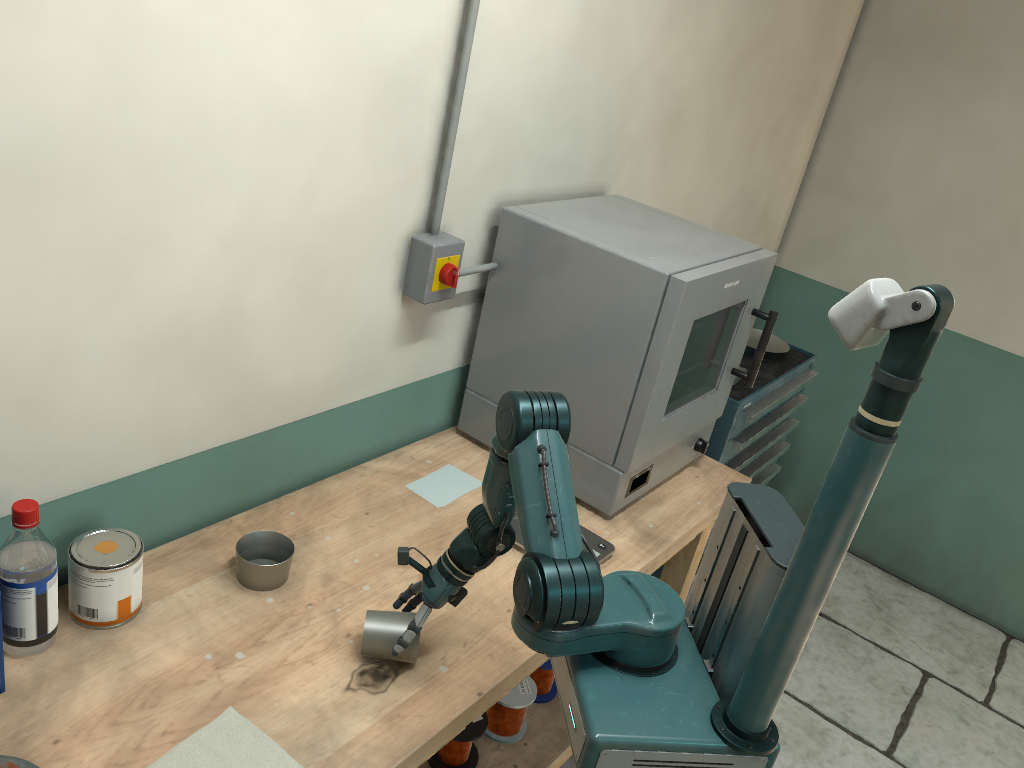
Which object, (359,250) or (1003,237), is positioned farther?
(1003,237)

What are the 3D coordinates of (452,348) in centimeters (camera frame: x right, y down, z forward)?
(-14.0, -8.3, 205.9)

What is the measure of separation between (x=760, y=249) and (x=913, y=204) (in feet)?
5.212

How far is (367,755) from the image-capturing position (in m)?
1.261

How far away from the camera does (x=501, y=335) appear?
2.007 m

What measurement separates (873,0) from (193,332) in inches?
115.20

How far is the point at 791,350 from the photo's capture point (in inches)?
119.12

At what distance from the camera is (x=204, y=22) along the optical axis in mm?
1230

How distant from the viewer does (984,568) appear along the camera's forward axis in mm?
3471

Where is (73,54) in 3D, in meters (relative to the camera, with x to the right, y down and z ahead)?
(-0.555, -0.417, 1.108)

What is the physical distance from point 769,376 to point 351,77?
1742mm

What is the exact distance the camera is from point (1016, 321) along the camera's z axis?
3.211 metres

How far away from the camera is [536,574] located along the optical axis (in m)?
1.108

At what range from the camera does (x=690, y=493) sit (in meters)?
2.144

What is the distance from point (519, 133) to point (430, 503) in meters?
0.827

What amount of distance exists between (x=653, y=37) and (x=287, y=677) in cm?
171.5

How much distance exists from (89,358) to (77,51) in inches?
17.23

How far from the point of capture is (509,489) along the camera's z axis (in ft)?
4.270

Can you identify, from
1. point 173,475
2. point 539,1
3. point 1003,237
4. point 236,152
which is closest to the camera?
point 236,152

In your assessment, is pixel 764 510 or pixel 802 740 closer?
pixel 764 510

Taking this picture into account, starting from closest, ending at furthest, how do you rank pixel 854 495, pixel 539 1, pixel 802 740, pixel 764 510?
pixel 854 495, pixel 764 510, pixel 539 1, pixel 802 740

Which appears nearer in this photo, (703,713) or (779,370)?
(703,713)

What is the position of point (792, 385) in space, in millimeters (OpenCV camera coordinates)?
(901, 5, 2815)
